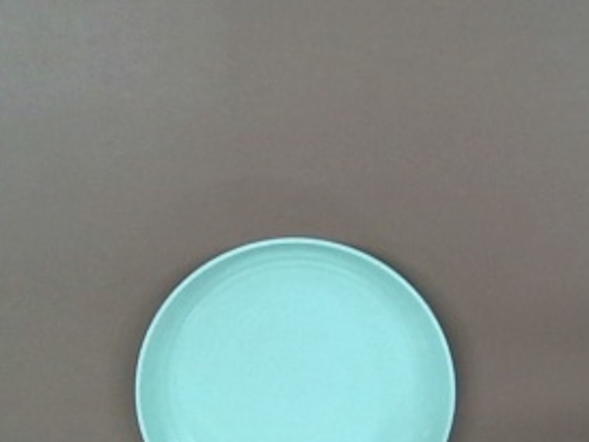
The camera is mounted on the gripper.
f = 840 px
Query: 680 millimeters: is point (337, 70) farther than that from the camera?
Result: No.
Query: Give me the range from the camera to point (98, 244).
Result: 53.7 centimeters.
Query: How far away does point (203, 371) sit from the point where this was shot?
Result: 53.5 centimeters.
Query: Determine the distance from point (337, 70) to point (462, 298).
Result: 16.2 centimeters.
